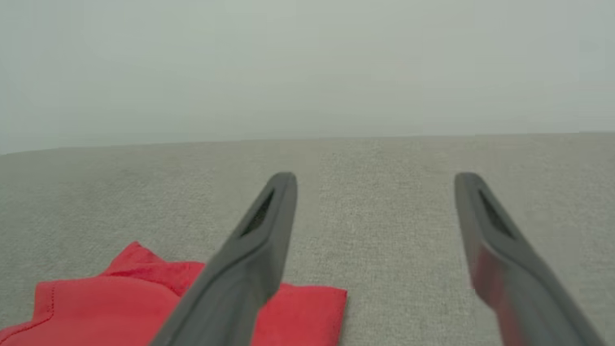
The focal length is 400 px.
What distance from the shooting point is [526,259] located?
0.07 m

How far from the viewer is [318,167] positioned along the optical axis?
1.526 feet

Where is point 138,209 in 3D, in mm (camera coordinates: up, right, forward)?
(-38, -174, 449)

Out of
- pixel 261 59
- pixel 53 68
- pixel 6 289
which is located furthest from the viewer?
pixel 53 68

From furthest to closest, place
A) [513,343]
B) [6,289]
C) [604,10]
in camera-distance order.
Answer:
1. [604,10]
2. [6,289]
3. [513,343]

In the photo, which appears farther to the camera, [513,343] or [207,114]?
[207,114]

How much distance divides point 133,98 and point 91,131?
0.14m

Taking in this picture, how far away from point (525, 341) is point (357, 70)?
2.024ft

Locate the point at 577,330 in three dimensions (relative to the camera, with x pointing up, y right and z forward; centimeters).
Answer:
(-2.6, 4.5, 6.1)

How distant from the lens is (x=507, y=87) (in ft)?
1.96

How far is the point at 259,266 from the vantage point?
83 millimetres

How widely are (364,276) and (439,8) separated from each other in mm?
439

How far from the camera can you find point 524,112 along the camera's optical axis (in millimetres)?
612

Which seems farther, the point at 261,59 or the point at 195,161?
the point at 261,59

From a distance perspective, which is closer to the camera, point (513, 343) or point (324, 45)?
point (513, 343)

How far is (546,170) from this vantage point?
38.7 cm

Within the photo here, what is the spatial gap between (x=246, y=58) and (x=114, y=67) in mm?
256

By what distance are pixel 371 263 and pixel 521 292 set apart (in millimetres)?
252

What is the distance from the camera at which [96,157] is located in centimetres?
61.5

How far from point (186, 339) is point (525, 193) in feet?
1.21

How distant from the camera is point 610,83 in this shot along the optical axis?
550mm

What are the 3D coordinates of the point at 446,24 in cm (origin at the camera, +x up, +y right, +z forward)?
(22.4, 20.8, 57.1)

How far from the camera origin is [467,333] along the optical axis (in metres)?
0.25
